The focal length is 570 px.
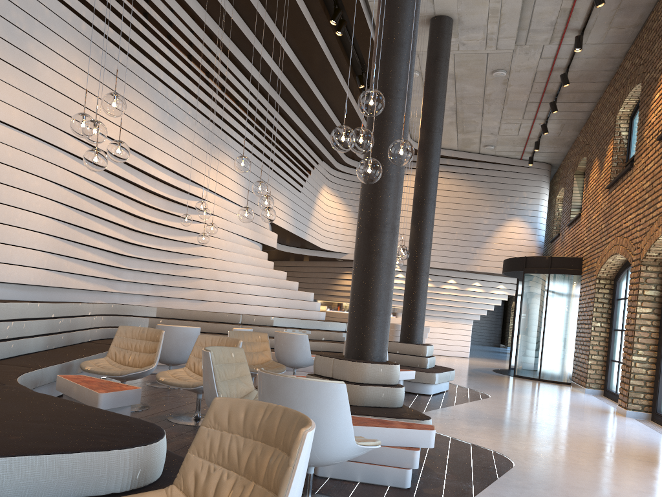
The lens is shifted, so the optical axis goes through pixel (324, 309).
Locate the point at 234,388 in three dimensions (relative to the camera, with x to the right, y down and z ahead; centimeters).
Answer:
(-68, 59, 429)

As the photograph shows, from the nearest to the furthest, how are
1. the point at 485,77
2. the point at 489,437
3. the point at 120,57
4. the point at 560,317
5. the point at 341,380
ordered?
the point at 341,380 < the point at 489,437 < the point at 120,57 < the point at 485,77 < the point at 560,317

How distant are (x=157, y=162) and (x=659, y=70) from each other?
720cm

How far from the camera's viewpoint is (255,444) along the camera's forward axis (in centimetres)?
197

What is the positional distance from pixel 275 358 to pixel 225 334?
1155 millimetres

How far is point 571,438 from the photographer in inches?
238

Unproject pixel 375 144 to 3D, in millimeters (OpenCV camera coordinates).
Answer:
(443, -1422, 4900)

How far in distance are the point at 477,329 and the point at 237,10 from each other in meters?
27.3

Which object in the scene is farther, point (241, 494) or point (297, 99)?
point (297, 99)

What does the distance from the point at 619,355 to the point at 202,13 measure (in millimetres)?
8909

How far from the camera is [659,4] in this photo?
8.39 meters

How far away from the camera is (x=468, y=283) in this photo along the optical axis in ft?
59.2

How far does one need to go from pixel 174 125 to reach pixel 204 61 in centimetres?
149

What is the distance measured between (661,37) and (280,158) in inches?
286

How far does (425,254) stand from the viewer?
917cm

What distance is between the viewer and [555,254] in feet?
53.8

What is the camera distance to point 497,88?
12125 mm

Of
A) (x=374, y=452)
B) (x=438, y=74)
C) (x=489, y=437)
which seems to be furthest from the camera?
(x=438, y=74)

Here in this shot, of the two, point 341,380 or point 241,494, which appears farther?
point 341,380

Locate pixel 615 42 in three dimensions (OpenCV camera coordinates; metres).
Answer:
(4.99, -4.58, 9.76)

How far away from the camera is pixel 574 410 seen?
27.2 feet

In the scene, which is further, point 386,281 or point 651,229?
point 651,229

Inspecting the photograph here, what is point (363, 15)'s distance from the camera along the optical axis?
30.5 feet
